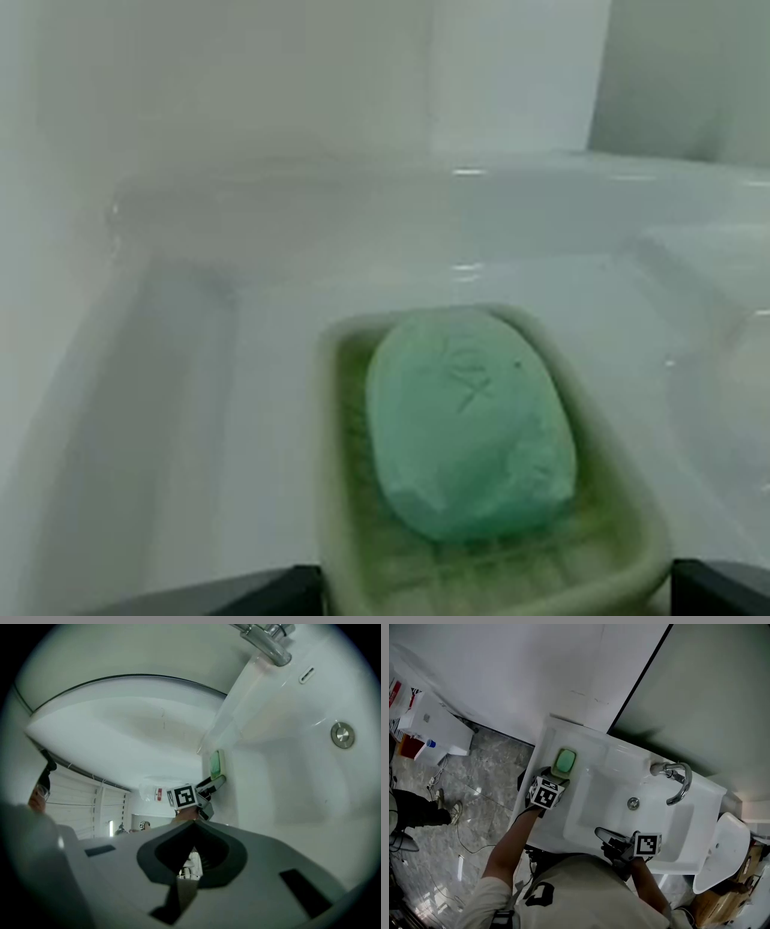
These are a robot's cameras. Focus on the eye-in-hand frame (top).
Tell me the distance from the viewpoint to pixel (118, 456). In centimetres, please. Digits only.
11.8

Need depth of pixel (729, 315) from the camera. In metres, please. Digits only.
0.196

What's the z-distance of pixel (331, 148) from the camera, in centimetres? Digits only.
23.0

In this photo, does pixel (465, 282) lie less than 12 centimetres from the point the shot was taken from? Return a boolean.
False

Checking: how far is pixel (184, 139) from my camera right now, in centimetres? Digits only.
22.3

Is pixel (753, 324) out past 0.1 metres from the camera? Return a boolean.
True

